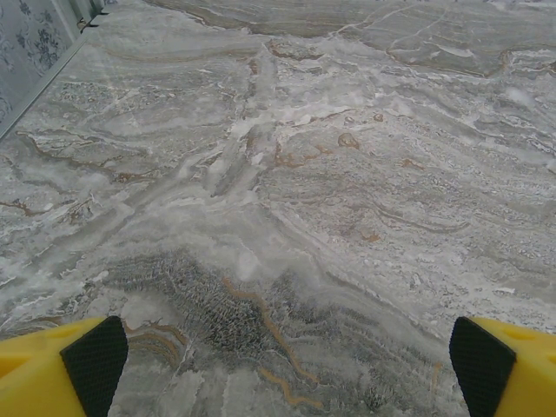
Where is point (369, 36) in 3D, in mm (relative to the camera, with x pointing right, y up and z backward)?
(80, 159, -312)

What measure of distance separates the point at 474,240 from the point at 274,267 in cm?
10.7

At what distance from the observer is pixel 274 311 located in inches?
6.24

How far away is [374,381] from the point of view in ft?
0.457

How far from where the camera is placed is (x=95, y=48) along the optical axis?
310 millimetres

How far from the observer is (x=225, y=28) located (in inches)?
12.83

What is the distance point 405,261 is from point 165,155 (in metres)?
0.160

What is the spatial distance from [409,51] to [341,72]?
0.070 meters

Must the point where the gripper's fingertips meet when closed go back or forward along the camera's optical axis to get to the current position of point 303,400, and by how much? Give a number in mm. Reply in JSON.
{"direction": "forward", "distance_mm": 43}

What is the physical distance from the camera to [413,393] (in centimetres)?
13.6

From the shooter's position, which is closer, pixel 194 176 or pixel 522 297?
pixel 522 297

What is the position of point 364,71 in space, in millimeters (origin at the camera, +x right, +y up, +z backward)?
(67, 112, -276)

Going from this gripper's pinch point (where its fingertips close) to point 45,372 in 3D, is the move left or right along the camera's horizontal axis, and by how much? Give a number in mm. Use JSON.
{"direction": "left", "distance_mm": 46}

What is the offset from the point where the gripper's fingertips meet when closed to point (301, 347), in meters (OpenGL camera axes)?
(0.007, -0.026, -0.055)

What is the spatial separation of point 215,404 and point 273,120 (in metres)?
0.177

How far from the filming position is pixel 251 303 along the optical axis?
0.161 m

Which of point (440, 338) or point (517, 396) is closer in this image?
point (517, 396)

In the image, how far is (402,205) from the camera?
194mm

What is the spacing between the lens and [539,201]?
0.634 ft

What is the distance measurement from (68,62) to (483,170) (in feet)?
1.120

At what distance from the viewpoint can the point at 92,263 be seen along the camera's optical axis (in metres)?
0.176

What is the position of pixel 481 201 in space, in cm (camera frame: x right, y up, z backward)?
(11.4, 0.4, -19.4)

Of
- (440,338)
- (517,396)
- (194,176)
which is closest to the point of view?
(517,396)

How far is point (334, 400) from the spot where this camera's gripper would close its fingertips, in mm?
63

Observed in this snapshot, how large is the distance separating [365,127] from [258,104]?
0.261 feet

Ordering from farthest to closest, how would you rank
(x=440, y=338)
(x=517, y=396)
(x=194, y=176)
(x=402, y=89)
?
(x=402, y=89) > (x=194, y=176) > (x=440, y=338) > (x=517, y=396)

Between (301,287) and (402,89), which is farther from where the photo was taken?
(402,89)
